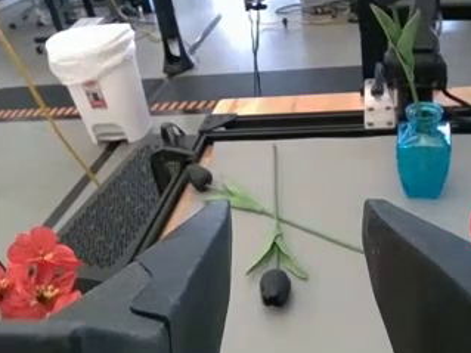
### What is the real-world size of the white bin at (92, 50) at its longest? Give it in feet. Round it. Answer in JSON.
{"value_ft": 2}

### Is the breadth of the white bin at (92, 50) smaller than 1.6 feet? Answer in JSON.
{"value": true}

### the depth at the white bin at (92, 50)? Give it in feet. Round it. Answer in JSON.
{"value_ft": 8}

